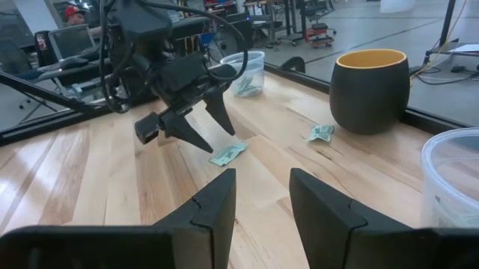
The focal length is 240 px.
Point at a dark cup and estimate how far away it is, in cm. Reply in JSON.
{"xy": [370, 81], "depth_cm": 30.7}
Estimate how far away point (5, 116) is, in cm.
335.3
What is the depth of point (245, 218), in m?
0.272
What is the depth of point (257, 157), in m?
0.368
